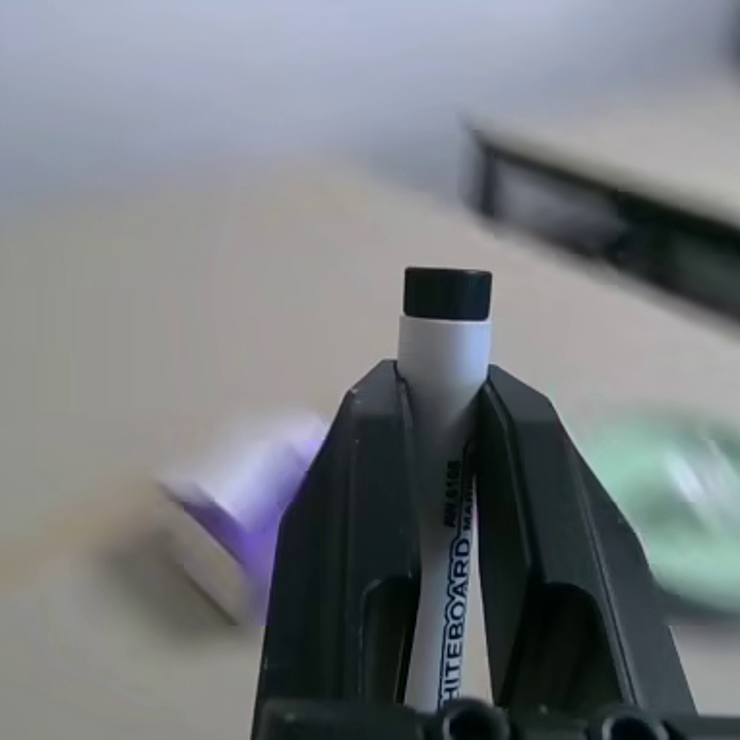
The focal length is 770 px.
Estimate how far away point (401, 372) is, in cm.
12.2
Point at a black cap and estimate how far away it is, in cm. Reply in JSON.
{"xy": [448, 293], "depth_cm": 11.7}
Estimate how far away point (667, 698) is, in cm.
7.2
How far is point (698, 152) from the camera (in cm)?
153.1
